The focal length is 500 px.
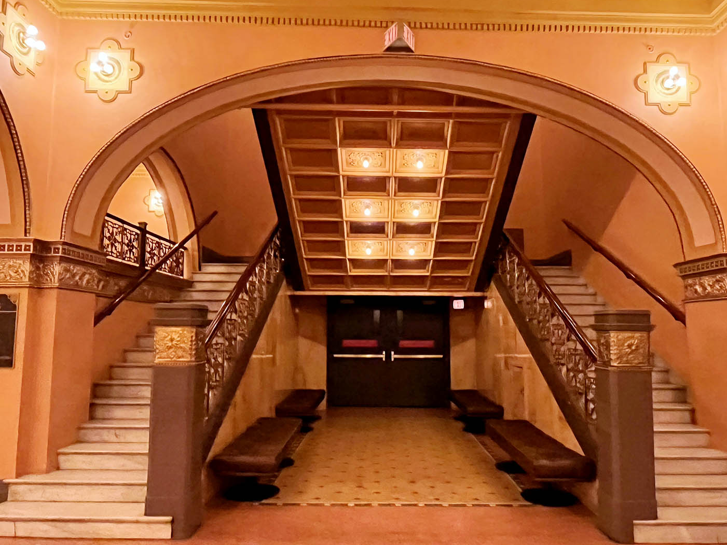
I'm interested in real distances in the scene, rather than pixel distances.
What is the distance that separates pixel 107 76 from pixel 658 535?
553 centimetres

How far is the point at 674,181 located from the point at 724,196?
395 millimetres

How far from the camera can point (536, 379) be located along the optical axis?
530 cm

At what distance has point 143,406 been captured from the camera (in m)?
4.77

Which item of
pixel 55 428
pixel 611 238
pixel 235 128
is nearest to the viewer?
pixel 55 428

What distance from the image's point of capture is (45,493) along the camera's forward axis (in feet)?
12.7

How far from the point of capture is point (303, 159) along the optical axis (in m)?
5.69

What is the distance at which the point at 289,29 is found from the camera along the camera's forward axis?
4261 mm

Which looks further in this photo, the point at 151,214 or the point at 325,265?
the point at 151,214

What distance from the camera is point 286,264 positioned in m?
7.07

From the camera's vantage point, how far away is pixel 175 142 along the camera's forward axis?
7692 mm

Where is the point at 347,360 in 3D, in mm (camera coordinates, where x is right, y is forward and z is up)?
(-278, 8812, -1550)

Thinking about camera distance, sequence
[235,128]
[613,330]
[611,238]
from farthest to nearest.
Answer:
1. [235,128]
2. [611,238]
3. [613,330]

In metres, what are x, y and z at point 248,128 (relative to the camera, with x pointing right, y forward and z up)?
(-1.80, 7.91, 2.28)

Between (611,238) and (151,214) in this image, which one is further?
(151,214)

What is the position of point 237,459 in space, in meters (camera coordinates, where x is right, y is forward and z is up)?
(-0.98, 3.96, -1.47)

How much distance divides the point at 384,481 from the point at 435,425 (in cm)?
271

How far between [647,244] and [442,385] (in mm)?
4268

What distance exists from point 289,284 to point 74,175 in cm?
365

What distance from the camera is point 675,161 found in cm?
420

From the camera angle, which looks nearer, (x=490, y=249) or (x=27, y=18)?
(x=27, y=18)

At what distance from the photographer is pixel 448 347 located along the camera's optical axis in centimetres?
877

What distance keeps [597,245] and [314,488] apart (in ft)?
15.0
